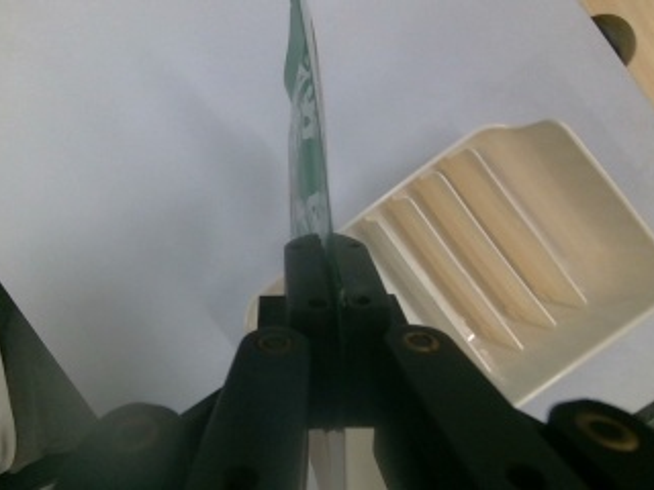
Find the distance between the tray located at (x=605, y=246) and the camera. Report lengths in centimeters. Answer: It's roughly 30.5cm from the lens.
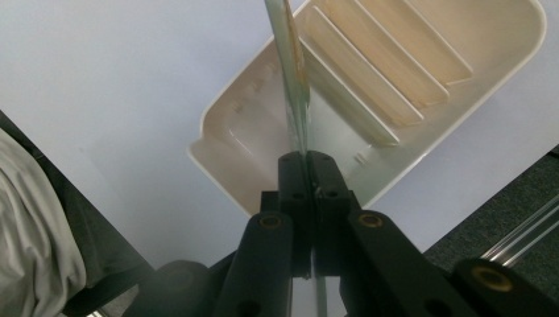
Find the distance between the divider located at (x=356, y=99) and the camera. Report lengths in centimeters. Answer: It's roughly 26.0cm from the lens.
